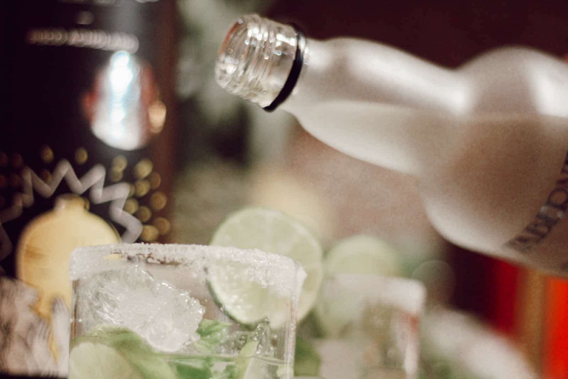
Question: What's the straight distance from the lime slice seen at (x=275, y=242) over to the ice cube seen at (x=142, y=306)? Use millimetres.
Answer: 118 millimeters

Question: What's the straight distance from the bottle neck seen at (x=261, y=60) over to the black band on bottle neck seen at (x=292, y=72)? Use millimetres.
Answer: 12 millimeters

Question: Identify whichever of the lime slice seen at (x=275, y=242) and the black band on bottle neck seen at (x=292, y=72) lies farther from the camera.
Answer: The lime slice

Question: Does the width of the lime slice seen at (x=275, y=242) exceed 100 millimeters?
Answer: No

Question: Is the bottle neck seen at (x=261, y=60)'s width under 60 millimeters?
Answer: Yes

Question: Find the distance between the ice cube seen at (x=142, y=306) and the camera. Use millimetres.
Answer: 271 millimeters

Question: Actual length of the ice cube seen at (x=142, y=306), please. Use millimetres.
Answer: 37 millimeters

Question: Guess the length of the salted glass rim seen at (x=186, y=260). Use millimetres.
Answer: 71 millimeters

